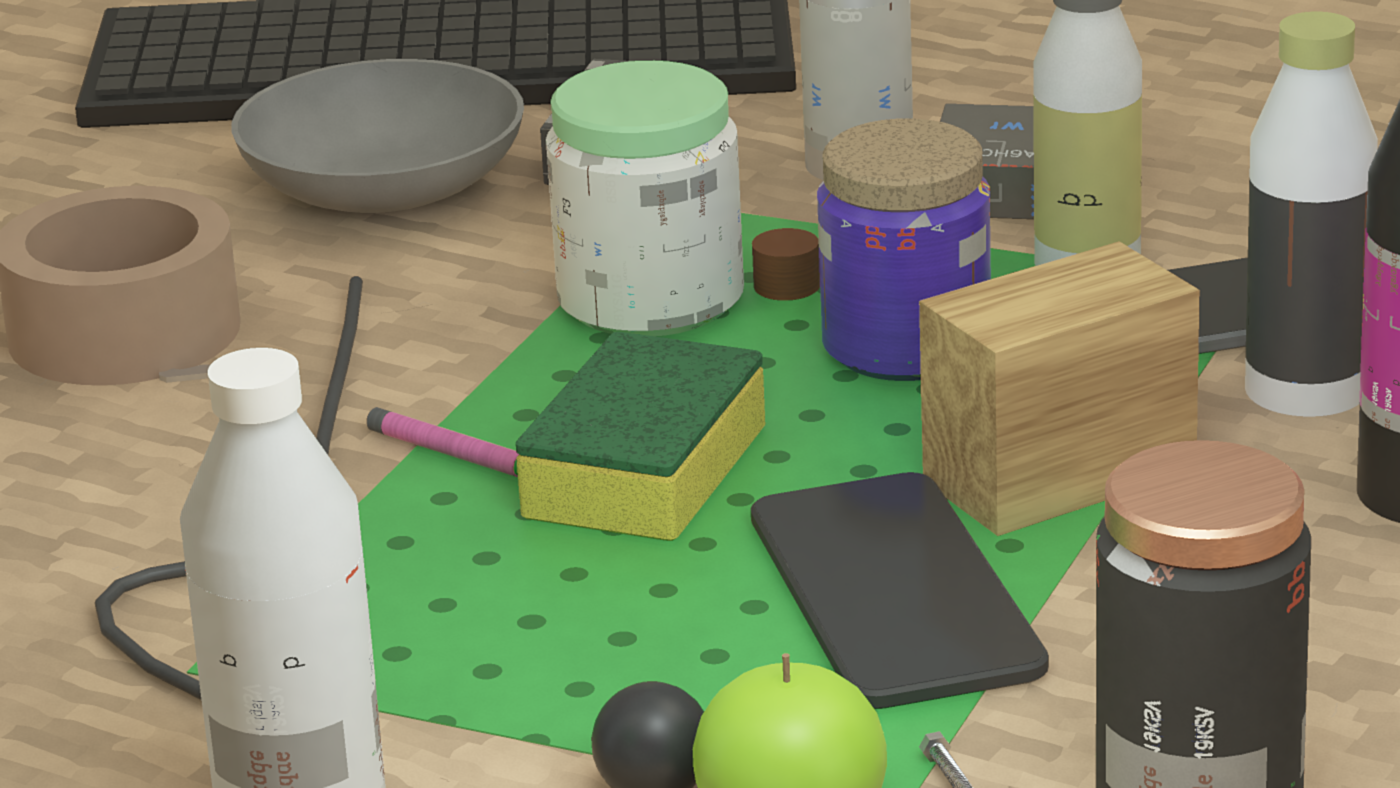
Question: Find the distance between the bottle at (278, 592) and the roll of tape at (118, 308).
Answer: The distance is about 0.40 m.

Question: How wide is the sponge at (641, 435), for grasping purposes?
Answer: Approximately 0.09 m.

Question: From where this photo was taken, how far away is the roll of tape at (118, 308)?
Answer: I'd estimate 1.66 m.

